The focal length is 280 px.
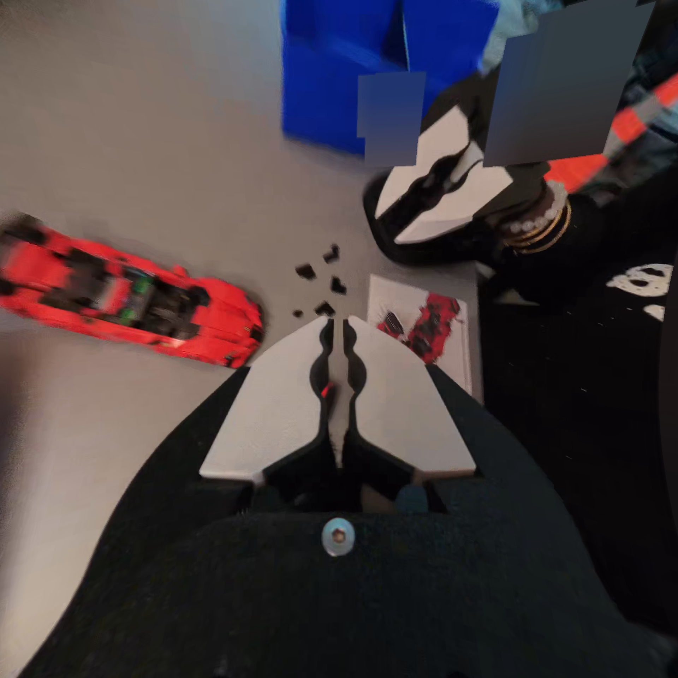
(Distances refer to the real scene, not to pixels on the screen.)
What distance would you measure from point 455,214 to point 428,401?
16.8 cm

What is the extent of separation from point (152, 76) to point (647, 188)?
54.9 cm

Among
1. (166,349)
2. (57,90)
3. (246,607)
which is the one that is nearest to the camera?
(246,607)

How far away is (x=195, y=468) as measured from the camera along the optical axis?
0.065 metres

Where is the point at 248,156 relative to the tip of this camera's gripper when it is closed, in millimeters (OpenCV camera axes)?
(-100, -194, 171)

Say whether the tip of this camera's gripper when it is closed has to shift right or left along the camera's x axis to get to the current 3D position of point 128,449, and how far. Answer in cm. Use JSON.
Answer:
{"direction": "left", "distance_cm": 15.5}

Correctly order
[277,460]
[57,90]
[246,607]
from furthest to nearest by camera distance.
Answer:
1. [57,90]
2. [277,460]
3. [246,607]

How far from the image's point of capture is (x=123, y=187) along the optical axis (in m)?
0.264

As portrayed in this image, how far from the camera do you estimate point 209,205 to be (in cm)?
28.5

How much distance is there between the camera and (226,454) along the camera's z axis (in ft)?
0.224

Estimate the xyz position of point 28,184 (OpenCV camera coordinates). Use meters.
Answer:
(-0.262, -0.131, 0.240)

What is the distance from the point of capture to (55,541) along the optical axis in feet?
0.604

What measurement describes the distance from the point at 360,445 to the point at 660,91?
1.693 m

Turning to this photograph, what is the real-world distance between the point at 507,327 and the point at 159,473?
1.230 ft

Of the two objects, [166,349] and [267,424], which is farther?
[166,349]

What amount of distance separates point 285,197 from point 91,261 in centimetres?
19.0

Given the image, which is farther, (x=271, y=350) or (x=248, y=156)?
(x=248, y=156)

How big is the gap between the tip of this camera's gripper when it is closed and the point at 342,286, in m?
0.164

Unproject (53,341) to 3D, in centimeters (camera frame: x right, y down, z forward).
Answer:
(-21.6, 0.2, 21.5)

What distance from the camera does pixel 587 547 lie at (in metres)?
0.243

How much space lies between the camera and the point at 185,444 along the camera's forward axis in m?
0.071

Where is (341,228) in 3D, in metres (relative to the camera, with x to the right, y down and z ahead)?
(0.003, -0.127, 0.326)

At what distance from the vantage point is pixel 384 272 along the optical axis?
0.326 m

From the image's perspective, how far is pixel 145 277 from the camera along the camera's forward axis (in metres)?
0.230

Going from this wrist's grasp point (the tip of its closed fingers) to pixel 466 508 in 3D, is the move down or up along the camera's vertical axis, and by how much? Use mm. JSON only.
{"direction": "down", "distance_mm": 43}

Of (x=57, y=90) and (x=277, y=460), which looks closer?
(x=277, y=460)

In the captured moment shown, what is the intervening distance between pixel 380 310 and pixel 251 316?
0.137m
